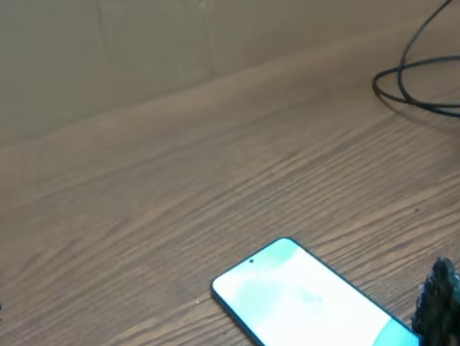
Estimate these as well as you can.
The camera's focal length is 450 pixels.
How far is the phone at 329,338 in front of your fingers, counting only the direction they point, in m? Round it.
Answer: 0.11 m more.
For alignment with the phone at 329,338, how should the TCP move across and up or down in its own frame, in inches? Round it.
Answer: Move the gripper 3 in right and 6 in down.
